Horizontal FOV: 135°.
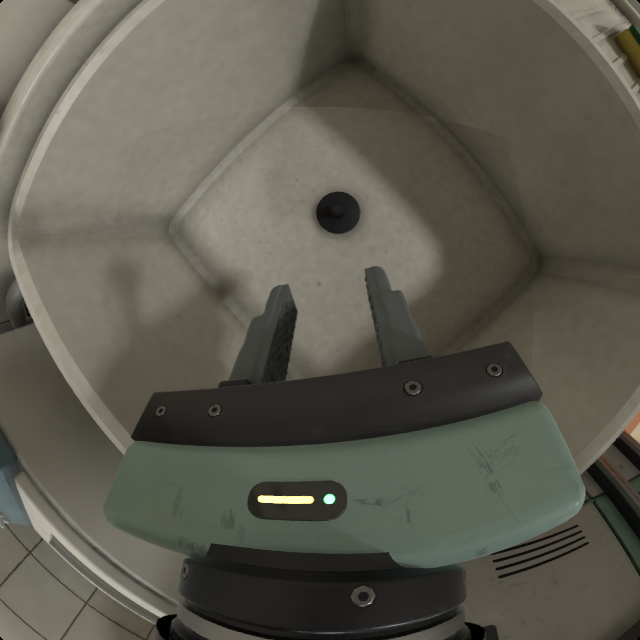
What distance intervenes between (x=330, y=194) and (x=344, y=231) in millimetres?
44

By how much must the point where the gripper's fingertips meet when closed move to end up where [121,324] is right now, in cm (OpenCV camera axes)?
(-16.5, 2.0, 2.6)

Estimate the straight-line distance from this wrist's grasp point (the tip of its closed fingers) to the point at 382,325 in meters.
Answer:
0.058

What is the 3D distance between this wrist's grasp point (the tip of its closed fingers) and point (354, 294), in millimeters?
157

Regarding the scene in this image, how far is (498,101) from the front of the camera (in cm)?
14.4

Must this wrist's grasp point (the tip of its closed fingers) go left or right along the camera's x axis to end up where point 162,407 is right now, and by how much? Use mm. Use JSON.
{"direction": "left", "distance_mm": 53}

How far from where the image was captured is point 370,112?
9.82 inches

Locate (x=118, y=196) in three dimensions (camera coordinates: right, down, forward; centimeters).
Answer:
(-20.0, -12.3, 19.8)

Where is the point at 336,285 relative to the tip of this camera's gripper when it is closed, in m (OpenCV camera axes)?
(0.013, -0.023, 0.152)

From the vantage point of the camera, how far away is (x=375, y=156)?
0.864 ft

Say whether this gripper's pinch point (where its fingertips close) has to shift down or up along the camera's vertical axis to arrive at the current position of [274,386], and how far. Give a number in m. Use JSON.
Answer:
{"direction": "down", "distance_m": 0.034}

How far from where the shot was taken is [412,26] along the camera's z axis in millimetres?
131

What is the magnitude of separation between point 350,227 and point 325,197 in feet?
0.141

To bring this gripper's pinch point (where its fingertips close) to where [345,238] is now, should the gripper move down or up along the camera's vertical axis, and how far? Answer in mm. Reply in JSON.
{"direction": "up", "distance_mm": 74}

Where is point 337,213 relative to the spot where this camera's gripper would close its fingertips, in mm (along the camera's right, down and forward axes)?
(12, -90, 104)

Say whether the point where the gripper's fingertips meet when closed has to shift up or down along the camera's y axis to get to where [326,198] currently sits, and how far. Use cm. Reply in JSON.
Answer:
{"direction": "up", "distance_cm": 11.5}

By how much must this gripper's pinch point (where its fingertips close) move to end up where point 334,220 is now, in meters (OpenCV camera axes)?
(0.010, -0.090, 0.126)

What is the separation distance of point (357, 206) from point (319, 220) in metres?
0.044

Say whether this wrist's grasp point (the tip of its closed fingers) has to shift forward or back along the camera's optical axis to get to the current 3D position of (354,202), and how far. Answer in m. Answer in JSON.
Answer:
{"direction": "forward", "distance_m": 0.119}

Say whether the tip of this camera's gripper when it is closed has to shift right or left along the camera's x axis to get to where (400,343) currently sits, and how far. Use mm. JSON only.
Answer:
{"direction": "right", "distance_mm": 22}
